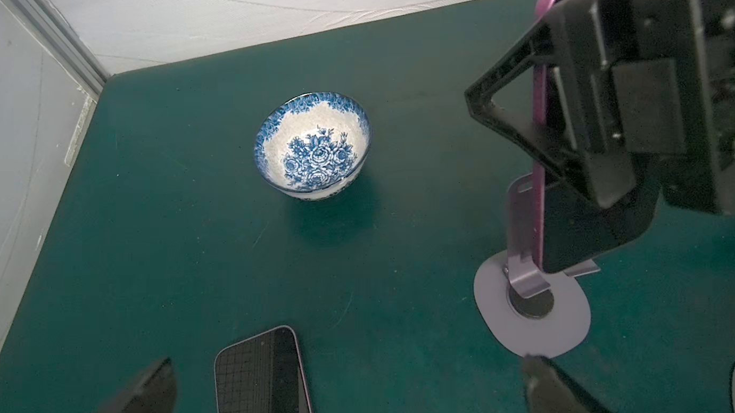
Q1. how much further does the gripper need to advance to be level with the pink-edged phone at column 573, row 224
A1. Approximately 9.1 cm.

Q2. How far left/right must the TCP travel to sit in line with the bowl at column 312, row 147?
A2. 3.5 cm left.

Q3. Do we move right or left to line up with the pink-edged phone at column 573, row 224?
A3. Right.

Q4. In which direction and by how much should the end effector translate sideways to align with the purple stand at column 531, row 312?
A4. 15.0 cm right.

